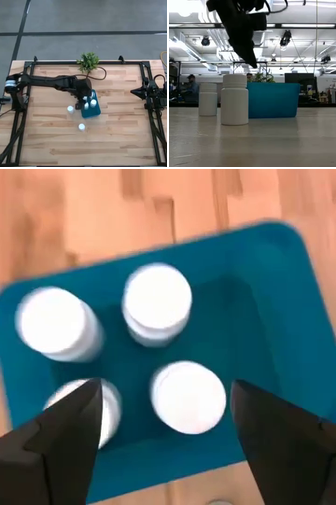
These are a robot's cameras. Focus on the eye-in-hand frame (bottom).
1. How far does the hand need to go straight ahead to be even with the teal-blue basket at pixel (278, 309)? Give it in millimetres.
114 millimetres
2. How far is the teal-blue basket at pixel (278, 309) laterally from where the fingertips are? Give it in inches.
3.5 inches to the right
